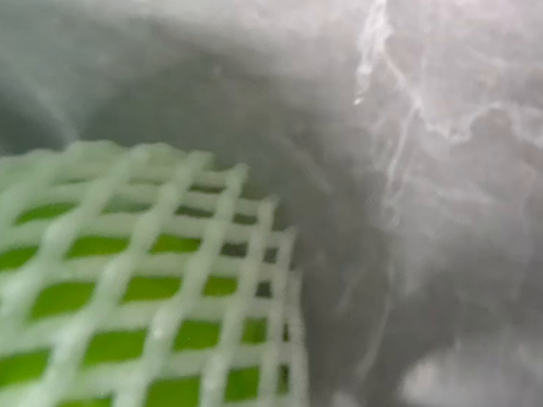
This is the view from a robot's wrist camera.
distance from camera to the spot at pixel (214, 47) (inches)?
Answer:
Estimated at 4.3 inches.
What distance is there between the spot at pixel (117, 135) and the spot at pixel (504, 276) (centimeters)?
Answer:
Roughly 9.2 centimeters.
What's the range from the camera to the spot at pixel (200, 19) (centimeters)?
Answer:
Its depth is about 10.9 centimeters.
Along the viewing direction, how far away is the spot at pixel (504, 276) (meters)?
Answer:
The depth is 0.084 meters.
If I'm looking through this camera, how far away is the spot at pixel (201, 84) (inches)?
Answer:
Looks like 4.4 inches.
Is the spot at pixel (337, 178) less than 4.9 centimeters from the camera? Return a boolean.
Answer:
false
